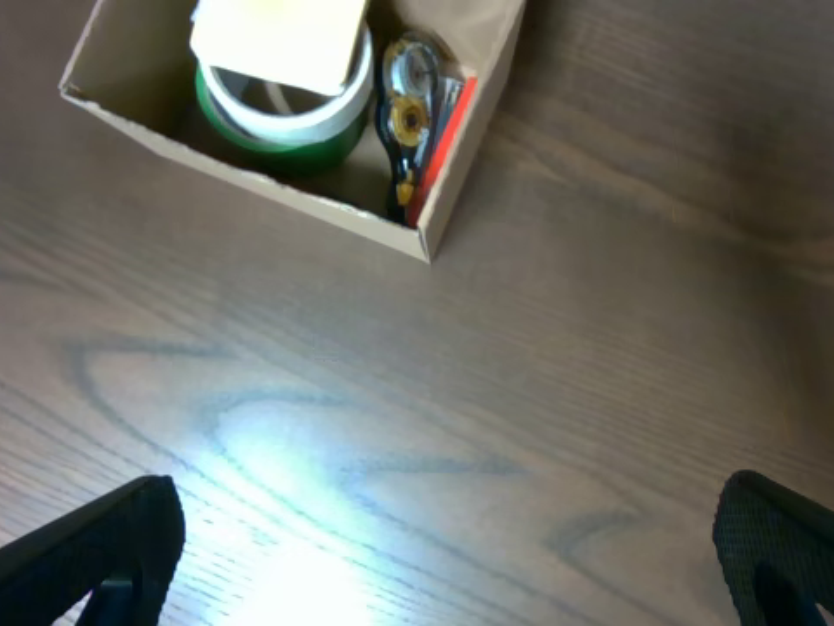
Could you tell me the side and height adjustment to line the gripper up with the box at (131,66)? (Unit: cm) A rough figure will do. left by 17; up by 7
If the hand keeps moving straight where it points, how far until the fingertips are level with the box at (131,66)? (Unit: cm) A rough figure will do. 26
